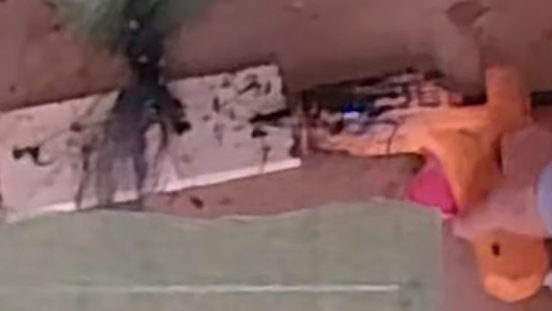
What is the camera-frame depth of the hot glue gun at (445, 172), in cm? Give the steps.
Edge pixels: (301, 116), (531, 116)
Real span parallel to the image plane ≈ 15.0 cm
Apparent span = 531 - 301 = 230 px
Focal length ≈ 1090 px
Distance from the camera = focal length · real span / apparent span = 1090 · 15.0 / 230 = 71.1 cm
